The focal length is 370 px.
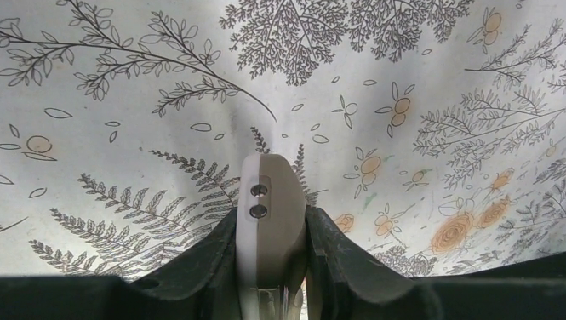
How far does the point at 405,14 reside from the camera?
0.162 metres

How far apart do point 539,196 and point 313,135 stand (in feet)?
0.813

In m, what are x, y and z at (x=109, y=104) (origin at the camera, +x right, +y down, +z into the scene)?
(-0.063, -0.020, 0.134)

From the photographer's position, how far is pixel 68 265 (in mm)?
163

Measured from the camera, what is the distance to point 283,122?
0.167 metres

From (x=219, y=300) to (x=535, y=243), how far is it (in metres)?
0.401

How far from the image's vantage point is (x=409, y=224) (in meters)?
0.253

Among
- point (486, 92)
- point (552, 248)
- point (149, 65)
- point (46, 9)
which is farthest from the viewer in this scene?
point (552, 248)

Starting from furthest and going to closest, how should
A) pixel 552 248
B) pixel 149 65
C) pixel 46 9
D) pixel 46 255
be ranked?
pixel 552 248 → pixel 46 255 → pixel 149 65 → pixel 46 9

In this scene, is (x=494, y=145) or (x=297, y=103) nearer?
(x=297, y=103)

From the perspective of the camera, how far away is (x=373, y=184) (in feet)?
0.705

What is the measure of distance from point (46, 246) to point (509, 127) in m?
0.270

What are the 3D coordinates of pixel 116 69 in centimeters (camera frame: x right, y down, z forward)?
(-5.8, -3.2, 12.8)

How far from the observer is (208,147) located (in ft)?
0.522

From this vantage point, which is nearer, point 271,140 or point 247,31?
point 247,31

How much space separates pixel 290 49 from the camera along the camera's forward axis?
5.90 inches

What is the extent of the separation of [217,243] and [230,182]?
0.242 ft

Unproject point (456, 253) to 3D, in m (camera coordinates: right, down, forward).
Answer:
(0.147, 0.079, 0.306)

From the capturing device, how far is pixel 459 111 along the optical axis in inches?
8.29

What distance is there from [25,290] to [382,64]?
0.165 metres

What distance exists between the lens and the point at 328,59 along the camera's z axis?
0.521ft

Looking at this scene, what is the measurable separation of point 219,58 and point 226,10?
0.017m
